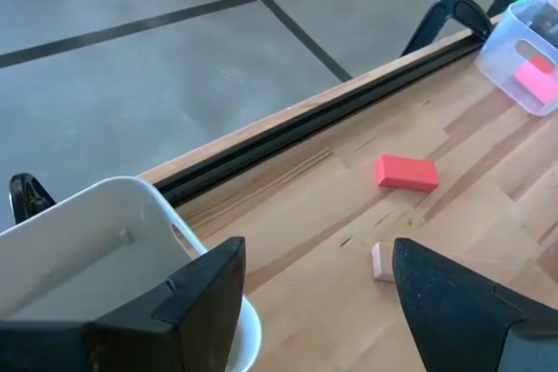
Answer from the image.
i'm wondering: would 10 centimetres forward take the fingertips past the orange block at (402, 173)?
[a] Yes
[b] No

b

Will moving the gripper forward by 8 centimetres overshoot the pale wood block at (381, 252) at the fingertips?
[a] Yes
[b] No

b

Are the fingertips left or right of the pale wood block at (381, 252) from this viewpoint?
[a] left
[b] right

a

